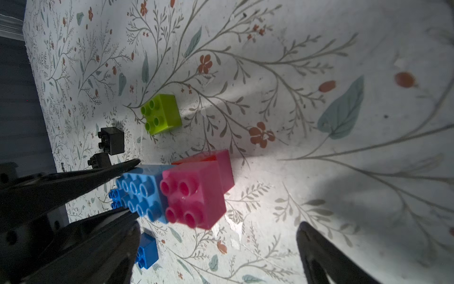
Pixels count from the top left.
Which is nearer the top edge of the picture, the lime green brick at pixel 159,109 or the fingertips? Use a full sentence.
The lime green brick at pixel 159,109 is closer to the top edge than the fingertips.
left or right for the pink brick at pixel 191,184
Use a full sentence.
To center on the pink brick at pixel 191,184, the arm must translate left.
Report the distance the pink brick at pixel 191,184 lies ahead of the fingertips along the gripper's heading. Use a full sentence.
The fingertips would draw even with the pink brick at pixel 191,184 after a forward move of 0.7 centimeters.
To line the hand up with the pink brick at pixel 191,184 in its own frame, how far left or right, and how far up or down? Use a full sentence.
To center the pink brick at pixel 191,184 on the tool axis, the gripper moves 1.7 centimeters to the left and 2.6 centimeters up.
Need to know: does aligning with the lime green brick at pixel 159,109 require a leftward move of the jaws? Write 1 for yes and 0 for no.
1
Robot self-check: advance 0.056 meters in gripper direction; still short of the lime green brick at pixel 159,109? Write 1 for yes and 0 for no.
1
